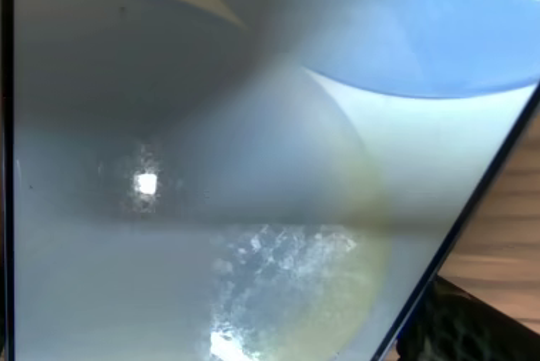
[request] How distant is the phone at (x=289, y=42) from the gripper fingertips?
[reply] Measured from the fingertips, the phone at (x=289, y=42) is 5.6 centimetres away.
